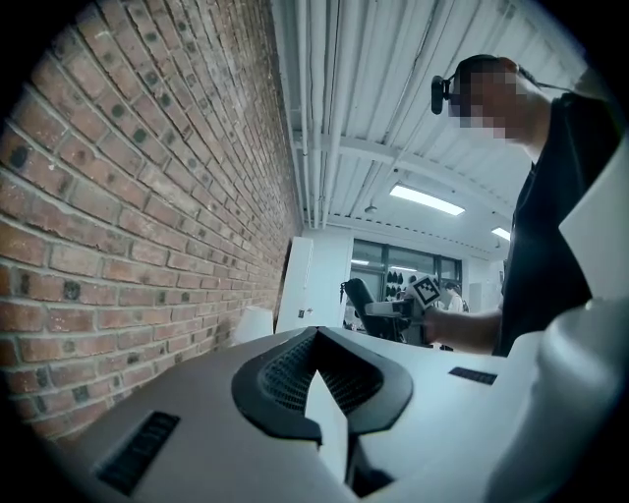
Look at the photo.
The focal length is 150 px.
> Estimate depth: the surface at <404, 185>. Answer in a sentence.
The surface at <404, 185> is at a depth of 160.6 centimeters.
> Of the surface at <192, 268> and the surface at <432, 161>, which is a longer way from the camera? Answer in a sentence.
As for the surface at <192, 268> and the surface at <432, 161>, the farther away is the surface at <432, 161>.
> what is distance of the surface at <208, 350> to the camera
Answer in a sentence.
The surface at <208, 350> appears at a camera distance of 53.9 centimeters.
